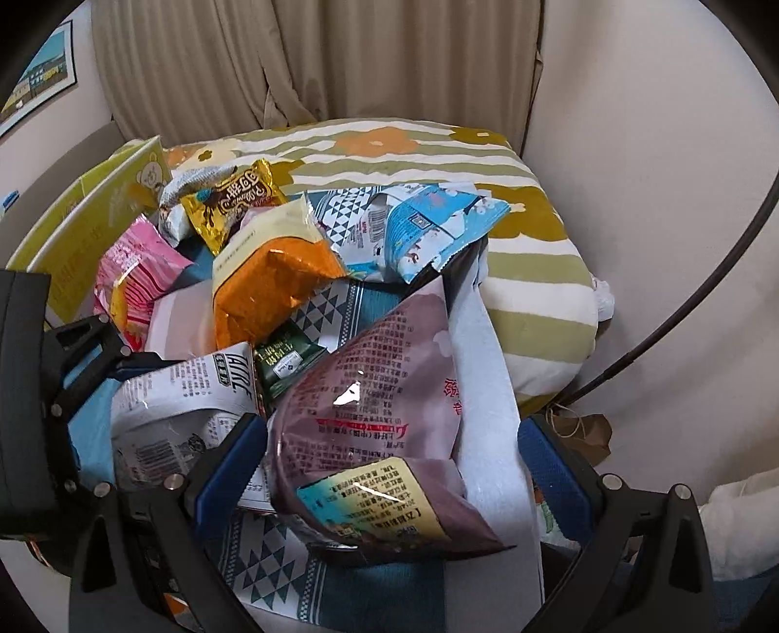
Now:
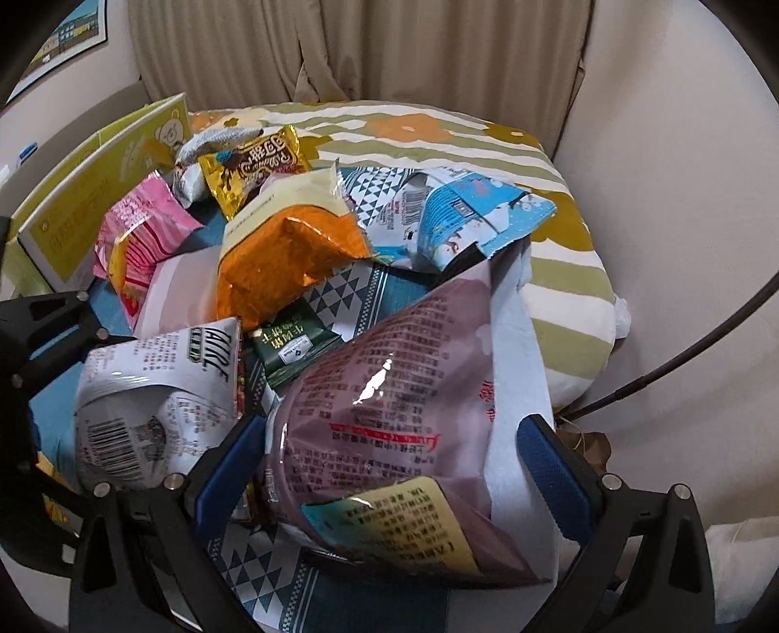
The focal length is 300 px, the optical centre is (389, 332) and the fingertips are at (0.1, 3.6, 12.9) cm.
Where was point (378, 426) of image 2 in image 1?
[354, 418]
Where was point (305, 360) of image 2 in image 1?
[297, 373]
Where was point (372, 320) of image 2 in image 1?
[353, 331]
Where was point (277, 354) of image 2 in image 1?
[272, 370]
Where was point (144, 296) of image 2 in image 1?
[146, 332]
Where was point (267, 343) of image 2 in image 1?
[262, 362]
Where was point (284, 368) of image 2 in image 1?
[280, 382]
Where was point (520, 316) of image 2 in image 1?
[477, 310]
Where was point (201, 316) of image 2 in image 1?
[201, 344]
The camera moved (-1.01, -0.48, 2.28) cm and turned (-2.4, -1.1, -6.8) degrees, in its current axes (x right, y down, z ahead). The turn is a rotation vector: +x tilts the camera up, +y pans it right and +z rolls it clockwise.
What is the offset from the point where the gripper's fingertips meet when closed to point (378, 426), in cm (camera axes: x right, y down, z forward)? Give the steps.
Same point in image 1: (354, 418)
Lens distortion: small
Without the rotation = (354, 418) rotated by (2.4, 1.1, 6.8) degrees = (351, 400)
Disparity in x = 351 - 378 = -27 px
Pixels from centre = 351 - 389 = -38 px
Depth = (focal length * move right - pixels from centre * move ahead) / disparity = (300 * (-1.01) - (-38) * 2.28) / (-27) = (-303 - (-86.64)) / (-27) = -216.36 / (-27) = 8.0 cm
Right of the camera = (x - centre x) * depth / focal length = (378 - 389) * 8.0 / 300 = -0.3 cm
Down from the camera = (y - centre y) * depth / focal length = (426 - 332) * 8.0 / 300 = 2.5 cm
From the fingertips = (right, down, depth) - fingertips = (-0.3, 2.5, 8.0) - (0.1, 3.6, 12.9) = (-0.4, -1.1, -4.9) cm
Between the fingers? no
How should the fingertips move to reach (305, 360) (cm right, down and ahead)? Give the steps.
Same point in image 1: (297, 373)
Lens distortion: small
Without the rotation = (297, 373) rotated by (2.4, 1.1, 6.8) degrees = (300, 349)
Disparity in y = 349 - 360 = -11 px
Pixels from centre = 349 - 332 = 17 px
Depth = (focal length * move down - pixels from centre * move ahead) / disparity = (300 * (-0.48) - 17 * 2.28) / (-11) = (-144 - 38.76) / (-11) = -182.76 / (-11) = 16.6 cm
Right of the camera ≈ -4.8 cm
Down from the camera ≈ 1.6 cm
From the fingertips = (right, down, depth) - fingertips = (-4.8, 1.6, 16.6) - (0.1, 3.6, 12.9) = (-4.9, -2.0, 3.7) cm
Between the fingers? no
